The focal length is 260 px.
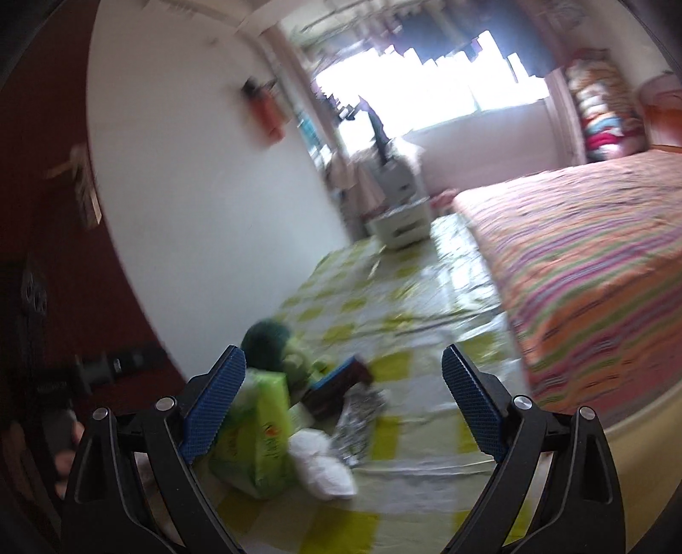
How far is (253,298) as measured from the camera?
0.934 m

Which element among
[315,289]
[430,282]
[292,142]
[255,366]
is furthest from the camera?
[292,142]

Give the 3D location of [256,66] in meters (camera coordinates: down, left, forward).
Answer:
(-1.402, 0.564, 1.230)

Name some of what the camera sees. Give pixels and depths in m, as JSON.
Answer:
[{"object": "white tissue", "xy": [324, 465], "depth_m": 0.173}]

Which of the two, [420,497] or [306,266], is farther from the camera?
[306,266]

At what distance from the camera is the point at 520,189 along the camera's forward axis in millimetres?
929

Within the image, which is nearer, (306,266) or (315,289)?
(315,289)

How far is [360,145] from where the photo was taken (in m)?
2.039

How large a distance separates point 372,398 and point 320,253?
1254mm

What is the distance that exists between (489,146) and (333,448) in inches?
114.24

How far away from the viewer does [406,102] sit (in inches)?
87.85

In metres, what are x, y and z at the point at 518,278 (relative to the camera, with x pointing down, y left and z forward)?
(-0.002, -0.313, 0.393)

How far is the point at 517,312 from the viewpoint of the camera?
0.344 meters

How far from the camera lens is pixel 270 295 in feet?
3.351

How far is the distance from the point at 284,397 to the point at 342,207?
1824mm

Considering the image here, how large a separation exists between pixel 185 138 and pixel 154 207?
33.3cm

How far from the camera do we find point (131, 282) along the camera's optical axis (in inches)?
20.78

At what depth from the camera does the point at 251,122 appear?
1.123 m
